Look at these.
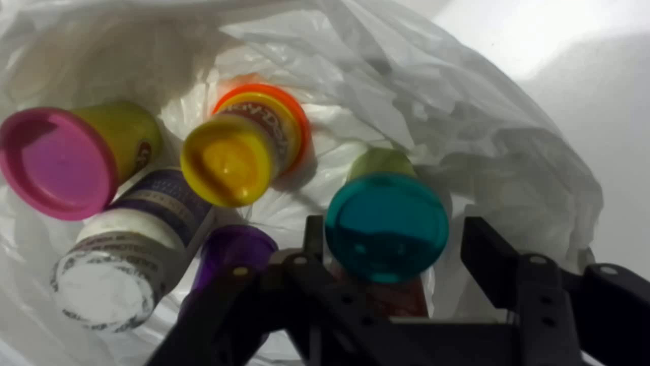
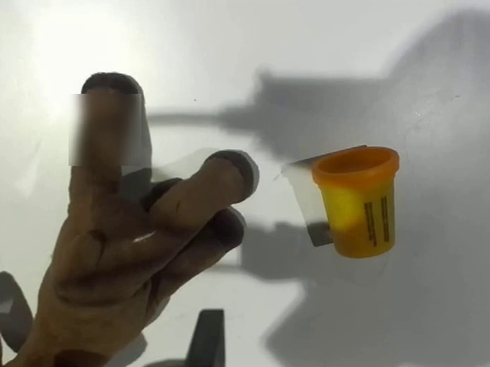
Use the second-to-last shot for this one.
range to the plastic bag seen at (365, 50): 13.2 centimeters.
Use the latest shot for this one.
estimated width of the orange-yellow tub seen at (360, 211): 4.0 centimeters.
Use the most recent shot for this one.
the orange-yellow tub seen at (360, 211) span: 6.9 centimeters.
